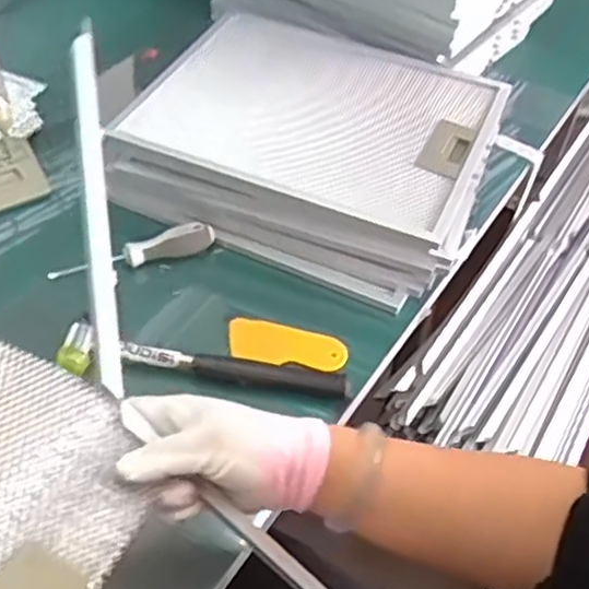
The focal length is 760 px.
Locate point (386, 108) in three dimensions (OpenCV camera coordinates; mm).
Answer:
(111, -223, 941)

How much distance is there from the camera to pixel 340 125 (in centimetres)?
100.2

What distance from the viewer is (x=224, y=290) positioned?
31.23 inches

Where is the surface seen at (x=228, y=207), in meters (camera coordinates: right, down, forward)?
(-0.063, -0.082, 0.731)

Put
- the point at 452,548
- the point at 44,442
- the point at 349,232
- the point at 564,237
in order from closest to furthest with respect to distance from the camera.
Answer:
the point at 44,442
the point at 452,548
the point at 349,232
the point at 564,237

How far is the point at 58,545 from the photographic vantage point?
1.310ft

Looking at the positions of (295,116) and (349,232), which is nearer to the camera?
(349,232)

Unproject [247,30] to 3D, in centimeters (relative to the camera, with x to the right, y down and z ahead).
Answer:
(-5.6, -30.9, 92.3)

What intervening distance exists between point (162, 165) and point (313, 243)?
6.32 inches

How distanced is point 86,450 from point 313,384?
0.24m

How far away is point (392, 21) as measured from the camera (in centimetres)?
89.1

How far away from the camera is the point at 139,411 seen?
45.9 centimetres

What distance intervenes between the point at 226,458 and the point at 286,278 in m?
0.34

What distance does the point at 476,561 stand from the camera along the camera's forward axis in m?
0.48

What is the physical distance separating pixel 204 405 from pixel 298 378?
0.18 meters

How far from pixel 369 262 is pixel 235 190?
0.14 metres

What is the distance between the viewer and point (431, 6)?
2.726 feet

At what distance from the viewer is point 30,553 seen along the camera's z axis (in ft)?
1.28

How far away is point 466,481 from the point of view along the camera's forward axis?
476 millimetres

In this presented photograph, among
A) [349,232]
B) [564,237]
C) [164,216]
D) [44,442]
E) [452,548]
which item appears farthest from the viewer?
[564,237]

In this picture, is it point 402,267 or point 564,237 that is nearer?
point 402,267

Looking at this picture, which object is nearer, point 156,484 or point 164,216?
point 156,484

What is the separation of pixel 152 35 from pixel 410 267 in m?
0.80
